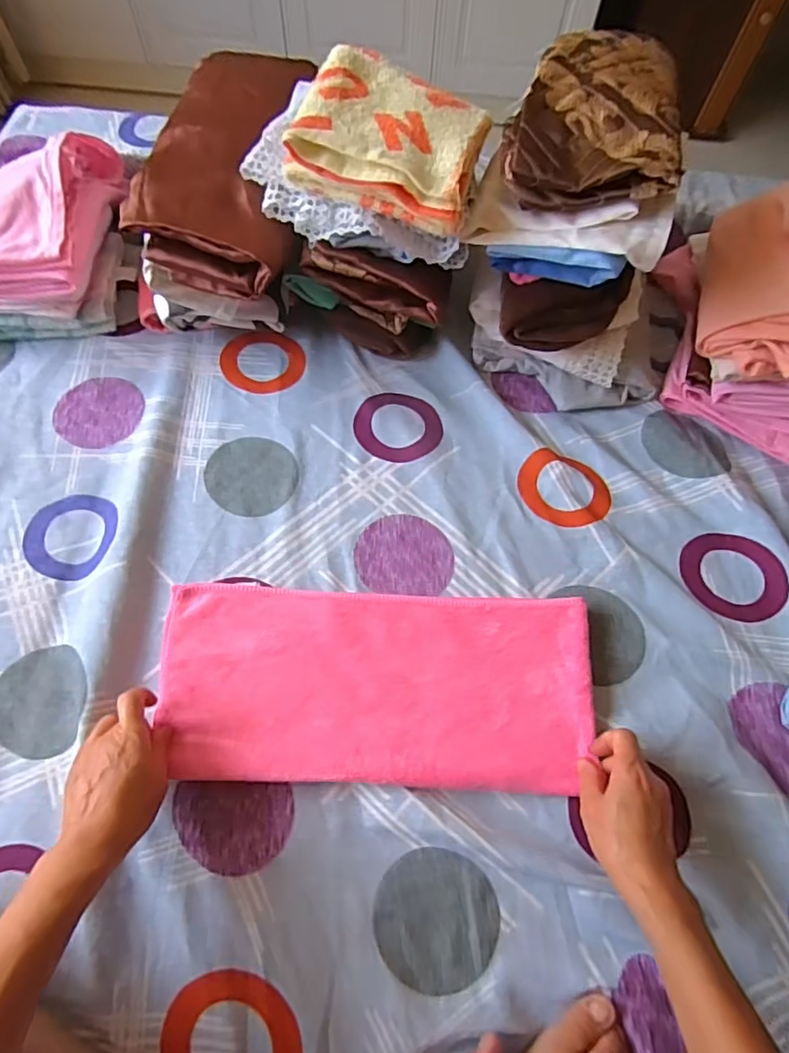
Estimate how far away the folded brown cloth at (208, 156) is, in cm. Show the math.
Endpoints: (217, 52), (217, 294)
Real span ≈ 24.3 cm
Span in the image = 294 - 52 = 242 px
Focal length ≈ 580 px
Depth = focal length · real span / span in the image = 580 · 24.3 / 242 = 58.2 cm
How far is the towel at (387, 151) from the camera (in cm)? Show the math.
Endpoints: (298, 108), (475, 170)
Real span ≈ 16.7 cm
Span in the image = √((475 - 298)² + (170 - 108)²) = 188 px
Depth = focal length · real span / span in the image = 580 · 16.7 / 188 = 51.5 cm
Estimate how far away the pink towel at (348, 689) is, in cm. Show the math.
Endpoints: (158, 680), (593, 697)
Real span ≈ 37.3 cm
Span in the image = √((593 - 158)² + (697 - 680)²) = 435 px
Depth = focal length · real span / span in the image = 580 · 37.3 / 435 = 49.7 cm
